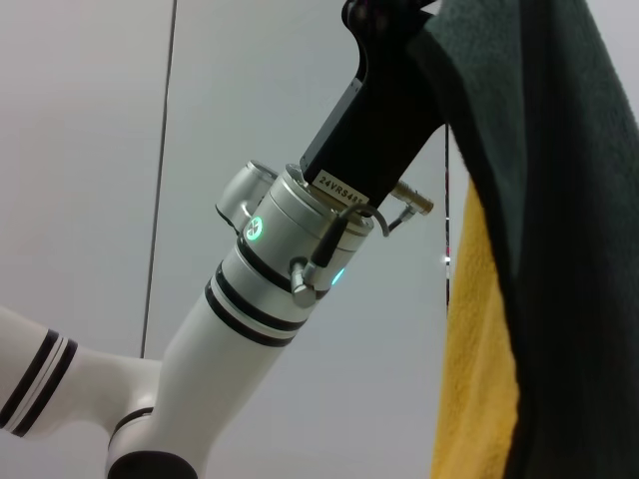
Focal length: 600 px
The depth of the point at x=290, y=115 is 83.8 centimeters.
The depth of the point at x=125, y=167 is 78.8 centimeters.
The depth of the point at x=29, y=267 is 72.9 centimeters.
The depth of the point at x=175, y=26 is 82.2 centimeters.
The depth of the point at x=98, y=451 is 70.3 centimeters.
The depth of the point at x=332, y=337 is 80.2 centimeters.
